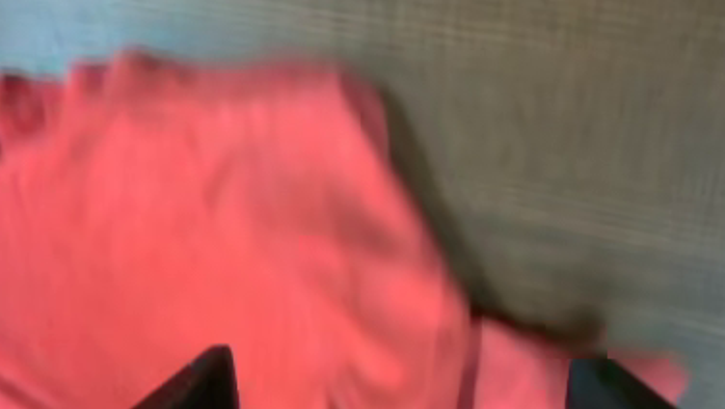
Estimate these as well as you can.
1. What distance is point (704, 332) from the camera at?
~17.3 centimetres.
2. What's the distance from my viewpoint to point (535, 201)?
~18.0 centimetres.
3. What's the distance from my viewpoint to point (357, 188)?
~18.7 centimetres.
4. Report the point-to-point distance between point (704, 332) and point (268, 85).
~14.6 centimetres.
